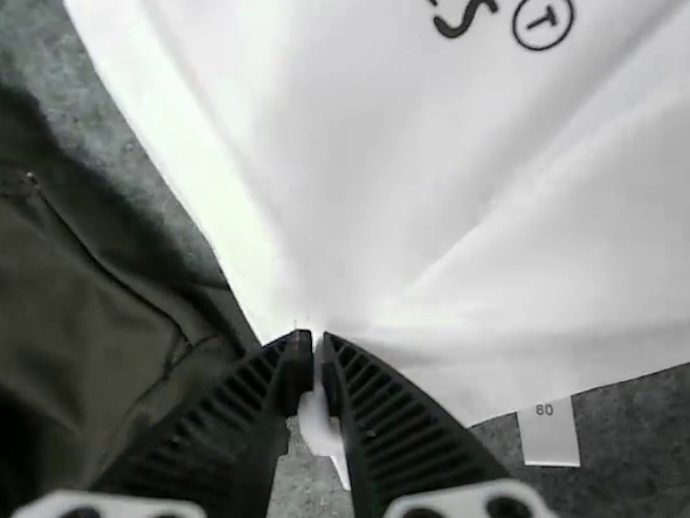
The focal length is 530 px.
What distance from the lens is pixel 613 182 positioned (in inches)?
5.08

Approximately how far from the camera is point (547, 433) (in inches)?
6.19

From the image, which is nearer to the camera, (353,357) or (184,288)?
(353,357)

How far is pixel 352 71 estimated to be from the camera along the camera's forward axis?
0.123 metres

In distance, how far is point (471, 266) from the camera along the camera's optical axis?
0.137 metres

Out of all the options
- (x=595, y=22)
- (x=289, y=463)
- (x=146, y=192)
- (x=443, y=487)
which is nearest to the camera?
(x=443, y=487)

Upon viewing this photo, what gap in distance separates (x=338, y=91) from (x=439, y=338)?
0.068 metres

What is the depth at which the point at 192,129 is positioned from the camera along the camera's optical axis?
130mm

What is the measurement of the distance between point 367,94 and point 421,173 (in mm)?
23

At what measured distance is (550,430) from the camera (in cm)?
15.7

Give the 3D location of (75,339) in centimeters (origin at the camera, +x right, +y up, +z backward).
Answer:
(-7.1, -2.1, -14.0)

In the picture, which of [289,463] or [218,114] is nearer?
[218,114]

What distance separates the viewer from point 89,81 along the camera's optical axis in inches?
5.15

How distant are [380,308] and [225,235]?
0.149ft

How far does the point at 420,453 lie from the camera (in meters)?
0.088

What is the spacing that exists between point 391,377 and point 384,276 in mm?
37

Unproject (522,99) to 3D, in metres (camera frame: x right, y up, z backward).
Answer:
(0.041, 0.037, -0.125)

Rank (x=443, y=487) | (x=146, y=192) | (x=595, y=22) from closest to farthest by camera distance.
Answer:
1. (x=443, y=487)
2. (x=595, y=22)
3. (x=146, y=192)

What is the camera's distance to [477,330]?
0.141 meters

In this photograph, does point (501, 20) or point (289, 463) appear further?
point (289, 463)

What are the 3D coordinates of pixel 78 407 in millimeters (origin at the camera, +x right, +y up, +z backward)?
(-74, -41, -148)

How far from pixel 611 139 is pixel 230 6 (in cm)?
9.3

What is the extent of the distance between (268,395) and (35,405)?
8.4 cm
